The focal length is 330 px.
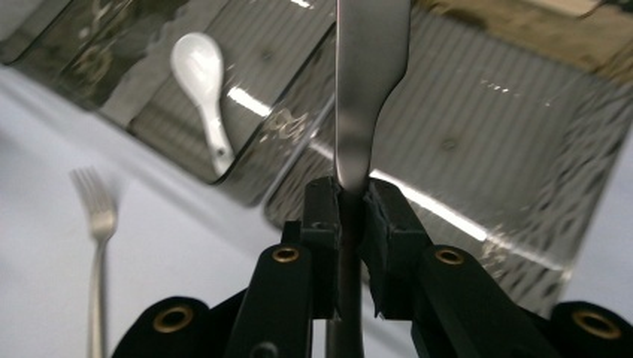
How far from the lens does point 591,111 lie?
0.233 m

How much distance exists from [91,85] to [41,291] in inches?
7.57

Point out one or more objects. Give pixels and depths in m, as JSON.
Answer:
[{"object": "knife", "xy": [372, 73], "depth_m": 0.090}]

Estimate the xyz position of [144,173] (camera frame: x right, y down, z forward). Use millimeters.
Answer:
(-152, -5, 285)

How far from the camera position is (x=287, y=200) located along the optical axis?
263 mm

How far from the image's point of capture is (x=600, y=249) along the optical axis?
227 millimetres

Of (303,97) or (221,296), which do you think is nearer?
(221,296)

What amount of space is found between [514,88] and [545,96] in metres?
0.024

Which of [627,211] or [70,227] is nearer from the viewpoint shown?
[627,211]

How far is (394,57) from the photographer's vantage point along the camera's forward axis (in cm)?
8.9

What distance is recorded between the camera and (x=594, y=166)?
188 mm

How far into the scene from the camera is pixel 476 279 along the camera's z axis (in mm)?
60

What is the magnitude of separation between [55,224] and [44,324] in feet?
0.265

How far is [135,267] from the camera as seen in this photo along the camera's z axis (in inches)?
10.33

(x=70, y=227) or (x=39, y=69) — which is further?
(x=39, y=69)

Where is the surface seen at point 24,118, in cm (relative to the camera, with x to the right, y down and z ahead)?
(-28.7, -6.0, 31.7)

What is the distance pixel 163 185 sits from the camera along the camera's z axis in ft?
0.917

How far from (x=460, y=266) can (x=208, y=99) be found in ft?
0.865
